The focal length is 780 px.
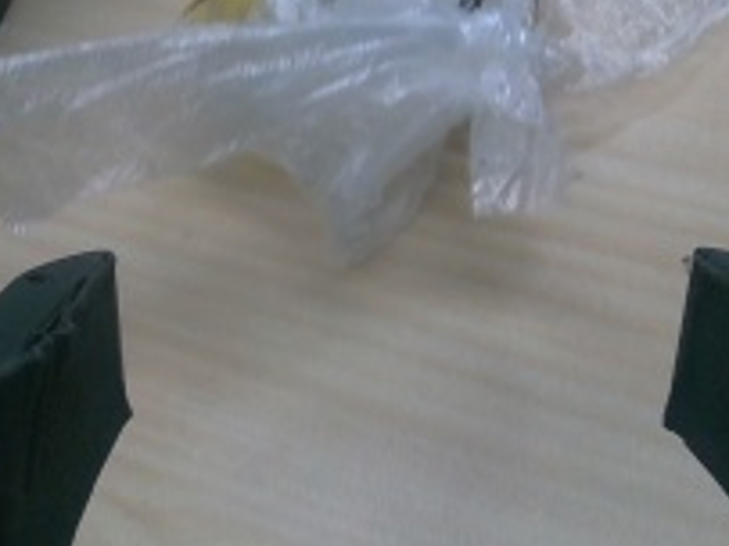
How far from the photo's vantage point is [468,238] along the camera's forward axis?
0.653 feet

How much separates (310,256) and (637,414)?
84mm

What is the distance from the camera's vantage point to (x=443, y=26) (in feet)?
0.55

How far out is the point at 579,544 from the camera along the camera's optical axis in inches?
6.26

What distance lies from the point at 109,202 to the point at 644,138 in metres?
0.15

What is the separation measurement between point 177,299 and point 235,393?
3.0 centimetres

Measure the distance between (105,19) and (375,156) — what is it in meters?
0.14

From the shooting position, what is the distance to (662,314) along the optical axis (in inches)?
7.28

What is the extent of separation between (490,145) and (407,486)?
0.245 ft

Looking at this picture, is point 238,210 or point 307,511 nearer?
point 307,511

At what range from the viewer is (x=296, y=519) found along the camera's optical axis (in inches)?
6.43

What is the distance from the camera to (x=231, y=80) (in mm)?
158

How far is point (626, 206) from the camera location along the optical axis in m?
0.20

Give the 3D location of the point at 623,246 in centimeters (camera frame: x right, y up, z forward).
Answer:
(6.3, 0.7, 19.5)

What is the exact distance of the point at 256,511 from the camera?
16.5cm

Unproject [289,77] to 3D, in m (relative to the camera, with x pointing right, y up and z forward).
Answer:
(-0.016, 0.041, 0.160)

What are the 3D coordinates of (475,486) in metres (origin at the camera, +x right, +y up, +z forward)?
(0.023, -0.044, 0.166)

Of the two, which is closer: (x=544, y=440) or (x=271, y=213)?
(x=544, y=440)

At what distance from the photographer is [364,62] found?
0.16 m

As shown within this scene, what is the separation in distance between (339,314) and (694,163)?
102 mm
